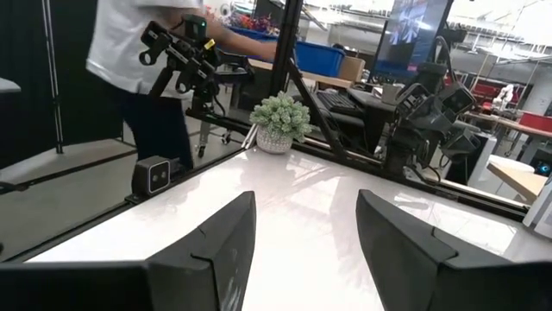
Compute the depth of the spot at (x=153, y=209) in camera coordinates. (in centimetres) I'd say 39.2 centimetres.
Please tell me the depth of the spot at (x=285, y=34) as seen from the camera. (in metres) 0.740 metres from the camera.
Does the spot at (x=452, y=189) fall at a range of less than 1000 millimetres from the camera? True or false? true
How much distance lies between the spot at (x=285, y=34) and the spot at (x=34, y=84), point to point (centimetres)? 204.1 centimetres or so.
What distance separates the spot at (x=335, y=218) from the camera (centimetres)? About 47.5 centimetres.
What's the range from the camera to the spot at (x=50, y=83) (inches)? Estimated at 78.1 inches.
